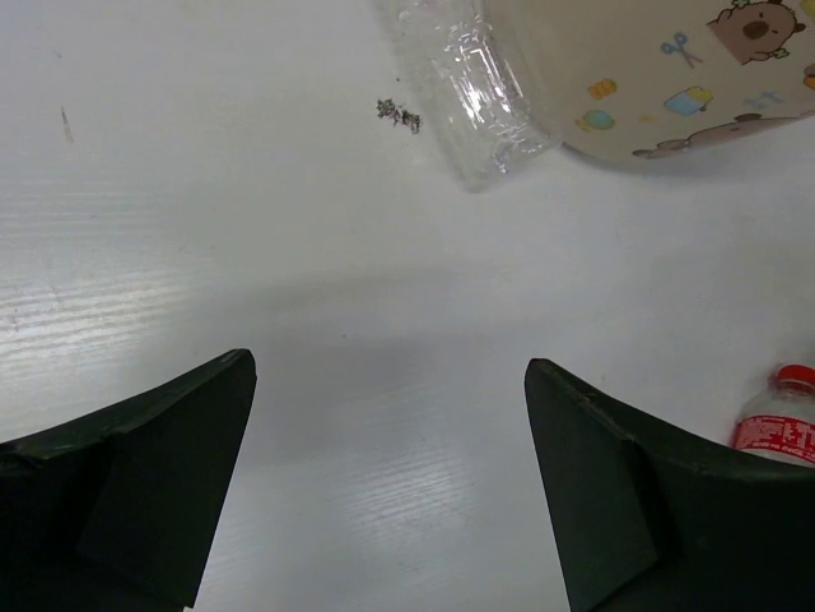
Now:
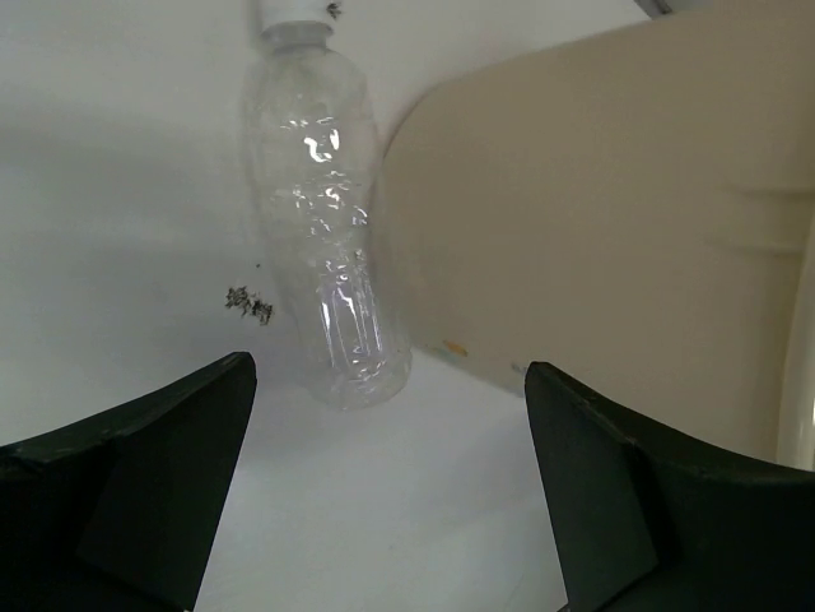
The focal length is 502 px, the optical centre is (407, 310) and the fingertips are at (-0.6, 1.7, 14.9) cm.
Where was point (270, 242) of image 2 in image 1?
[404, 57]
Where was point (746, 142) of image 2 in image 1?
out of view
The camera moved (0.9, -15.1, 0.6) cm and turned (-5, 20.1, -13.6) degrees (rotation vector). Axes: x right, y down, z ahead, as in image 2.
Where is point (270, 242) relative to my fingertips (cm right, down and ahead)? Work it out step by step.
Same point in image 1: (404, 57)
Lens distortion: small
With the camera's turn undone = (404, 57) rotated by (5, -20.1, 13.6) degrees = (290, -29)
Parallax in y = -29 − 242 = -271 px
Pixels from centre = -29 − 310 = -339 px
Depth = (focal length × move down − pixels from centre × move ahead) / parallax = (502 × (-15.1) − (-339) × 0.6) / (-271) = (-7580.2 − (-203.4)) / (-271) = -7376.8 / (-271) = 27.2 cm
Right of the camera = (x − centre x) × depth / focal length = (270 − 407) × 27.2 / 502 = -7.4 cm
Down from the camera = (y − centre y) × depth / focal length = (242 − 310) × 27.2 / 502 = -3.7 cm
From the fingertips = (right, down, depth) − fingertips = (-7.4, -3.7, 27.2) − (-0.6, 1.7, 14.9) = (-6.8, -5.4, 12.3) cm
Would the fingertips close on that exact spot? no
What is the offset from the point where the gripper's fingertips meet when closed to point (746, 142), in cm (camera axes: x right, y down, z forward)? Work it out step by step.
Same point in image 1: out of view, so can't triangulate
Depth by eye ≈ 15.7 cm
Right of the camera ≈ 10.8 cm
Down from the camera ≈ -5.3 cm
From the fingertips = (right, down, depth) − fingertips = (10.8, -5.3, 15.7) − (-0.6, 1.7, 14.9) = (11.4, -7.0, 0.8) cm
Would the fingertips close on that exact spot? no
